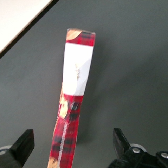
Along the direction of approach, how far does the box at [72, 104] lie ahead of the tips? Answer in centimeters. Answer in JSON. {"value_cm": 3.3}
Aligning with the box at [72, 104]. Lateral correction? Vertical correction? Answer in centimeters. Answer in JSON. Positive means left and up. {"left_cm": 0.2, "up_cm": 2.0}
